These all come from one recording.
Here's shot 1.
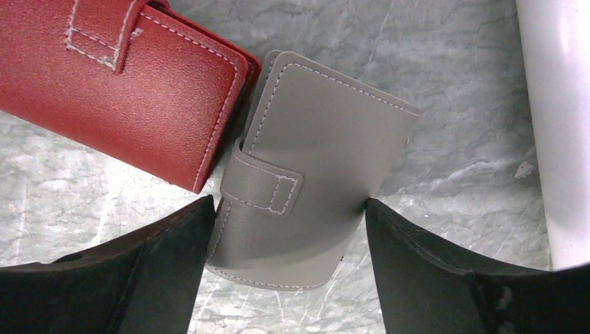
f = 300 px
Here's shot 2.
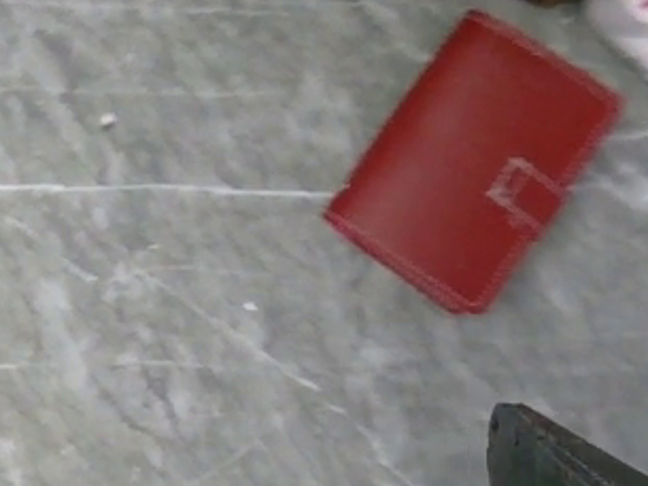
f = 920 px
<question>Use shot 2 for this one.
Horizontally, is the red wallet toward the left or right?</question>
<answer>right</answer>
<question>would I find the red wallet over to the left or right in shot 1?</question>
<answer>left</answer>
